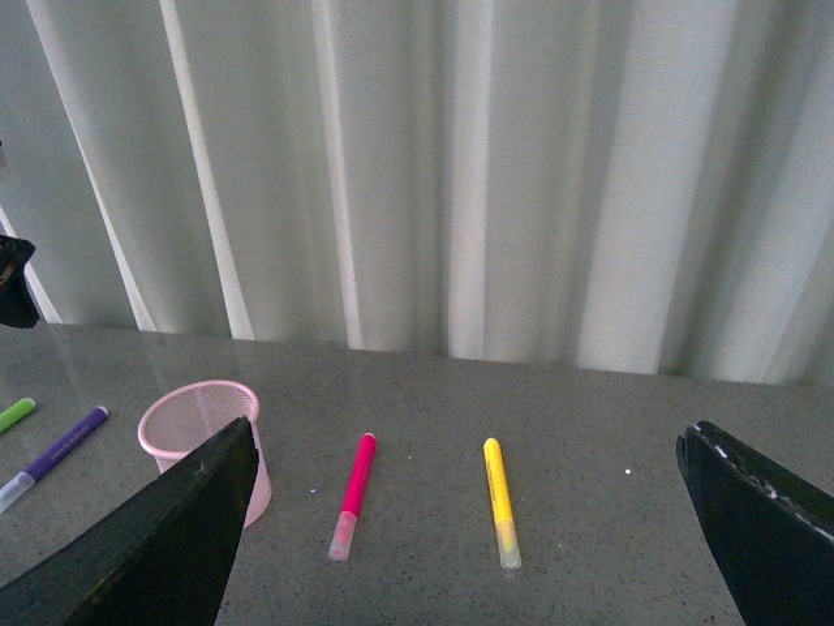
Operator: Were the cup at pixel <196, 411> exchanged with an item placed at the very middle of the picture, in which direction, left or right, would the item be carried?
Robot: Left
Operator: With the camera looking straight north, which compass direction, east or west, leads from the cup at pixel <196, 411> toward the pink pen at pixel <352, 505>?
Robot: East
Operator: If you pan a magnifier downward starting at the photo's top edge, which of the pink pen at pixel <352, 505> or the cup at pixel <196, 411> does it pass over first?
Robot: The cup
